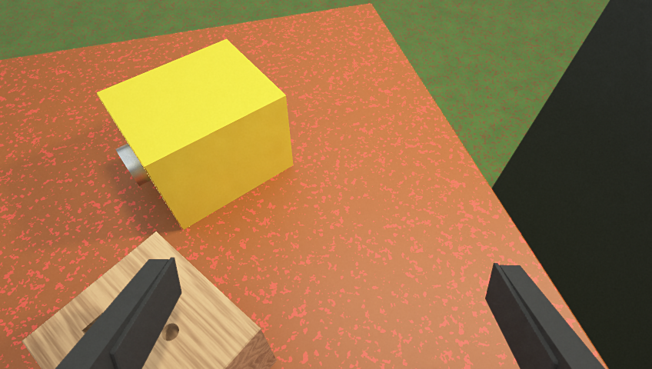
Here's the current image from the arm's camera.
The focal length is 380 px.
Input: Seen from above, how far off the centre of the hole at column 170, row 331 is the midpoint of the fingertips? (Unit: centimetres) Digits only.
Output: 5.9
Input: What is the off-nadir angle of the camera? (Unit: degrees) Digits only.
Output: 35
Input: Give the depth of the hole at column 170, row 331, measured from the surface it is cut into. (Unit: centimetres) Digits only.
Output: 0.4
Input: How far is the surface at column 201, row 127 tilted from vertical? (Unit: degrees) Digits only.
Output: 90
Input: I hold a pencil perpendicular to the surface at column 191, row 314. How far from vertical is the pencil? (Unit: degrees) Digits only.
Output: 0
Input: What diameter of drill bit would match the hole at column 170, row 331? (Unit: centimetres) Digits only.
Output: 0.6
